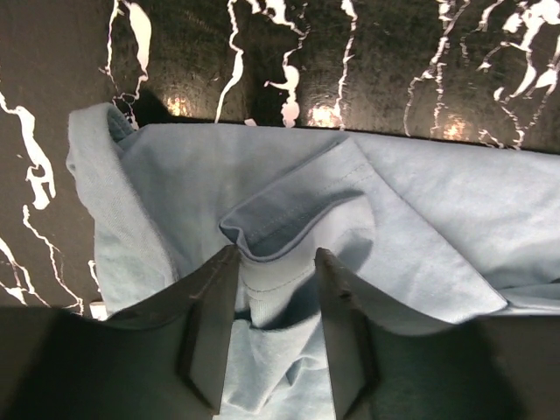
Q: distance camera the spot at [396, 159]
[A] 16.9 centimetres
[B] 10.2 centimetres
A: [A] 16.9 centimetres
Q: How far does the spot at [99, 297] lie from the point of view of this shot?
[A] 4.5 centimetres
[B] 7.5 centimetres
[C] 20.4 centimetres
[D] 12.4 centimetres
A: [C] 20.4 centimetres
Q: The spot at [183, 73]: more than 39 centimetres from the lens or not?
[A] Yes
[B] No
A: [B] No
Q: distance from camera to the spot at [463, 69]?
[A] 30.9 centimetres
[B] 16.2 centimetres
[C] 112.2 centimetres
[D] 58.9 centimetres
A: [B] 16.2 centimetres
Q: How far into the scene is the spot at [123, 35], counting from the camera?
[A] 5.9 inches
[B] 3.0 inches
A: [A] 5.9 inches
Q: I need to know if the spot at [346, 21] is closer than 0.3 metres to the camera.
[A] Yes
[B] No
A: [A] Yes
